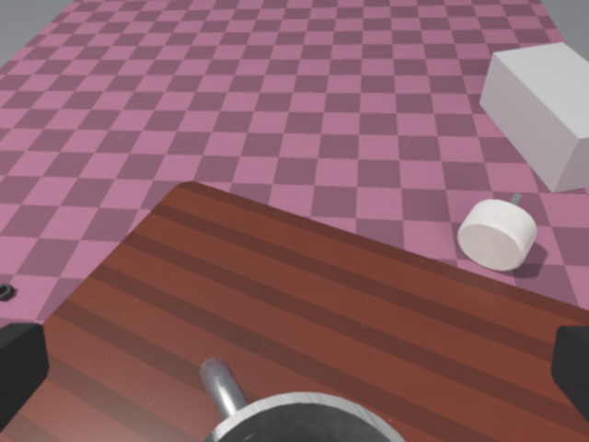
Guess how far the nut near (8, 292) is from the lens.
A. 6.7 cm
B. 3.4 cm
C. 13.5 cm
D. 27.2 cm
D
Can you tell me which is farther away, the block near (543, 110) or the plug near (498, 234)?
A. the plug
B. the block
B
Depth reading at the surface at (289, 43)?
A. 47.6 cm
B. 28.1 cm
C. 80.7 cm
A
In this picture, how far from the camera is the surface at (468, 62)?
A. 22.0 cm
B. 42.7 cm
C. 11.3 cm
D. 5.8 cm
B
